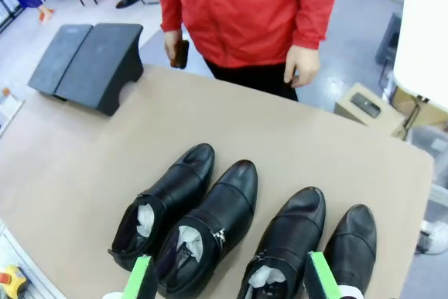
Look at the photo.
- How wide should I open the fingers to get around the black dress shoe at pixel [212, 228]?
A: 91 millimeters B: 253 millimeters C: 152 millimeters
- A: 91 millimeters
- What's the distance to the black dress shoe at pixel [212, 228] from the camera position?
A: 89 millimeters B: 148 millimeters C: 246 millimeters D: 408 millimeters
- D: 408 millimeters
